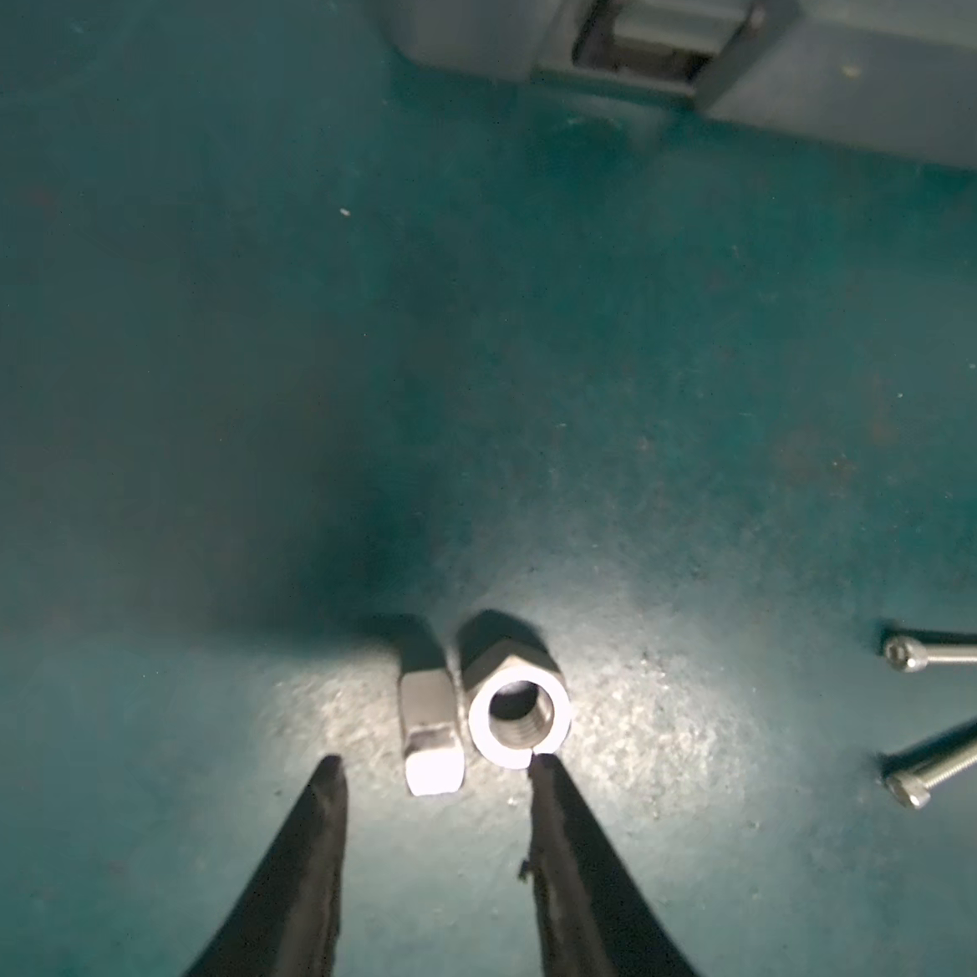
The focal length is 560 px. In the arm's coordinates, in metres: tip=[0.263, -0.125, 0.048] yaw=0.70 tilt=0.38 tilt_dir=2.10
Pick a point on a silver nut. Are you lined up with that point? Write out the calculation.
Silver nut: at (430, 737)
Spot straight below the gripper: (422, 720)
Offset right in the image ~ 0.002 m
Offset up in the image ~ -0.003 m
Image right, in the arm's axes = (cos(yaw), sin(yaw)) = (cos(0.70), sin(0.70)) = (0.765, 0.644)
Image up, in the arm's axes = (-sin(yaw), cos(yaw)) = (-0.644, 0.765)
Move = offset right * image right + offset up * image up = 0.002 * (0.765, 0.644) + (-0.003) * (-0.644, 0.765) = (0.003, -0.001) m
New position = tip + move = (0.263, -0.125) + (0.003, -0.001) = (0.266, -0.126) m
Distance to move = sqrt(0.003**2 + (-0.001)**2) = 0.003 m
Lined up (within 0.02 m)? 0.003 < 0.02, so yes
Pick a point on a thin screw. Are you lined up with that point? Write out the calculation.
Thin screw: at (909, 782)
Spot straight below the gripper: (422, 720)
Offset right in the image ~ 0.127 m
Offset up in the image ~ -0.028 m
Image right, in the arm's axes = (cos(yaw), sin(yaw)) = (cos(0.70), sin(0.70)) = (0.765, 0.644)
Image up, in the arm's axes = (-sin(yaw), cos(yaw)) = (-0.644, 0.765)
Move = offset right * image right + offset up * image up = 0.127 * (0.765, 0.644) + (-0.028) * (-0.644, 0.765) = (0.115, 0.060) m
New position = tip + move = (0.263, -0.125) + (0.115, 0.060) = (0.378, -0.065) m
Distance to move = sqrt(0.115**2 + 0.060**2) = 0.130 m
Lined up (within 0.02 m)? 0.130 >= 0.02, so no
